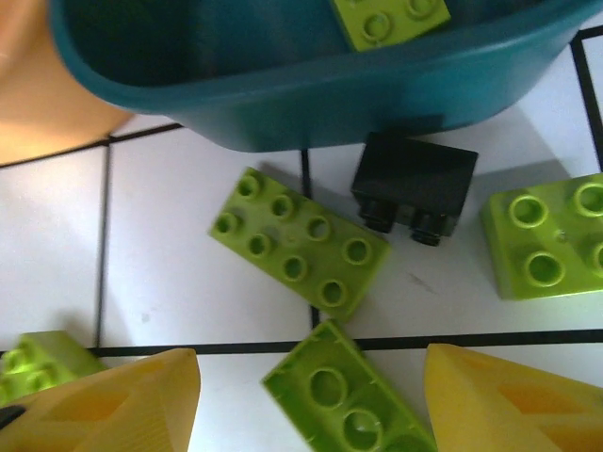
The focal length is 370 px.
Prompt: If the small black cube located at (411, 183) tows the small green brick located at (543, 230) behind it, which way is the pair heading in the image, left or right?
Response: left

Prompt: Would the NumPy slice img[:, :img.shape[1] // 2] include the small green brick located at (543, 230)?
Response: no

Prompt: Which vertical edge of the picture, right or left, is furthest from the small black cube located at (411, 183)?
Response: left

